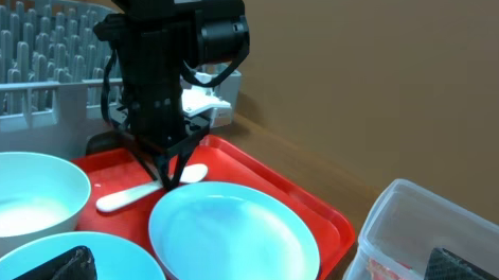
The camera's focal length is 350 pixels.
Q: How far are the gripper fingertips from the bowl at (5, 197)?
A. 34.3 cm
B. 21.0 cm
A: A. 34.3 cm
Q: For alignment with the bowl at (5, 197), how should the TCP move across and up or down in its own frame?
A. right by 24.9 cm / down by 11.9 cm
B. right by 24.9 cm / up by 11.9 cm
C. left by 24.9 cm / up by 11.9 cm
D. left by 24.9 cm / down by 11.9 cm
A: D. left by 24.9 cm / down by 11.9 cm
